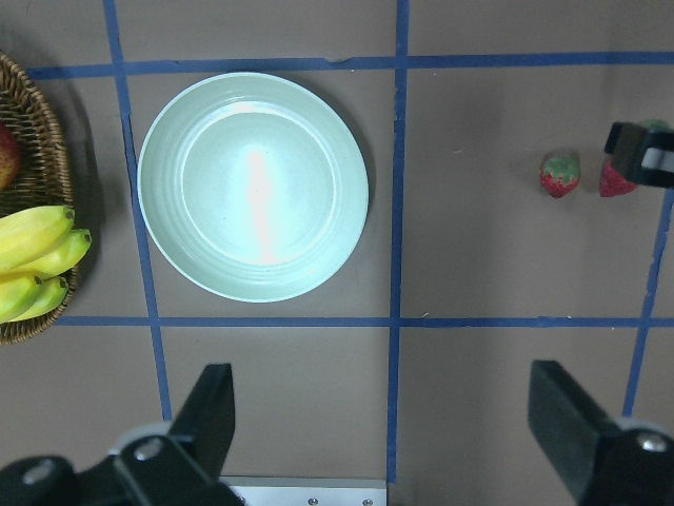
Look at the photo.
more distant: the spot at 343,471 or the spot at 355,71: the spot at 343,471
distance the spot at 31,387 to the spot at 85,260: 167 millimeters
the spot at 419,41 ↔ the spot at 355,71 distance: 57 millimeters
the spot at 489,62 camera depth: 405 millimeters
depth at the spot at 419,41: 402 millimeters
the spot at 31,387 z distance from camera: 522 millimeters
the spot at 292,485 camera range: 540 millimeters
